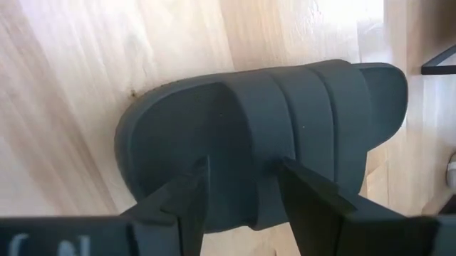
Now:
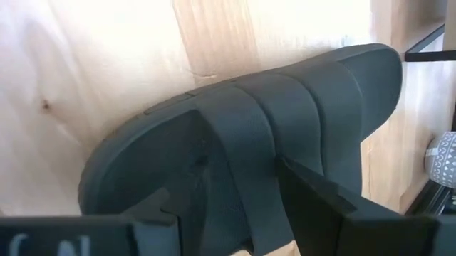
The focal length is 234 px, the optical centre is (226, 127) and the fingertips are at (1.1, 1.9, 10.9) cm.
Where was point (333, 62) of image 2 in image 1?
[352, 67]
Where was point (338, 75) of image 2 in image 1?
[353, 77]
